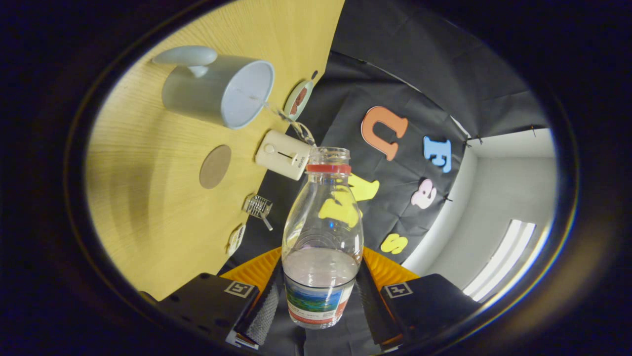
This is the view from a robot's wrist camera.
Comparing how far the point at column 455, row 226 and the point at column 425, row 192 are from the camera, the farther is the point at column 455, row 226.
The z-distance from the camera to the point at column 238, row 289 is 6.0cm.
The Euclidean distance from the point at column 364, row 73 to the point at column 238, row 289 measures 117.9cm.
For the point at column 235, row 146 versus the point at column 354, row 133, the deeper object is the point at column 354, row 133.
Measured point to point, the point at column 354, row 133 and the point at column 455, row 226 are 159.7cm apart.
